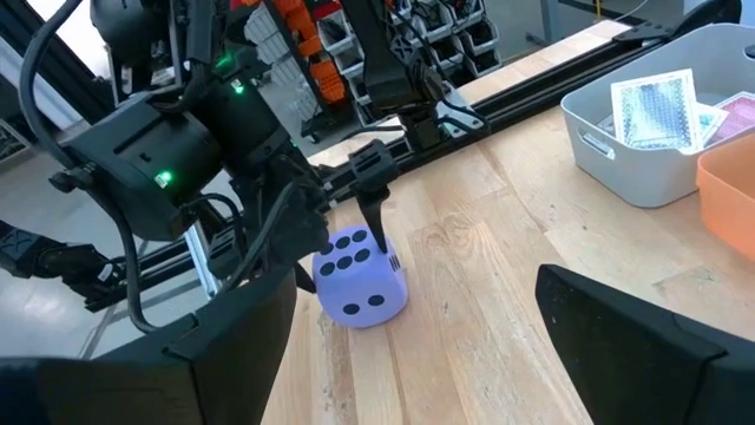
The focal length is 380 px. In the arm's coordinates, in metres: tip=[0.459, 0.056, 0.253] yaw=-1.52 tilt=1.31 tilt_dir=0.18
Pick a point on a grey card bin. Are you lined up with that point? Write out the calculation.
Grey card bin: pixel (649, 176)
Where the gripper would land if lowered straight down: below the image
Gap right in the image: about 0.173 m
Gap up in the image: about 0.225 m
Image right, in the arm's axes = (cos(yaw), sin(yaw)) = (cos(-1.52), sin(-1.52)) = (0.051, -0.999)
Image up, in the arm's axes = (-sin(yaw), cos(yaw)) = (0.999, 0.051)
Move = gap right * image right + gap up * image up = 0.173 * (0.051, -0.999) + 0.225 * (0.999, 0.051) = (0.234, -0.161) m
Target = tip + move = (0.459, 0.056) + (0.234, -0.161) = (0.693, -0.105) m
Length of the move = sqrt(0.234^2 + (-0.161)^2) = 0.284 m
Lined up (within 0.02 m)? 0.284 >= 0.02, so no
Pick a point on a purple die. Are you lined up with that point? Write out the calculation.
Purple die: pixel (360, 281)
Where the gripper would land if lowered straight down: below the image
Gap right in the image: about -0.107 m
Gap up in the image: about 0.179 m
Image right, in the arm's axes = (cos(yaw), sin(yaw)) = (cos(-1.52), sin(-1.52)) = (0.051, -0.999)
Image up, in the arm's axes = (-sin(yaw), cos(yaw)) = (0.999, 0.051)
Move = gap right * image right + gap up * image up = -0.107 * (0.051, -0.999) + 0.179 * (0.999, 0.051) = (0.173, 0.116) m
Target = tip + move = (0.459, 0.056) + (0.173, 0.116) = (0.632, 0.172) m
Length of the move = sqrt(0.173^2 + 0.116^2) = 0.208 m
Lined up (within 0.02 m)? 0.208 >= 0.02, so no
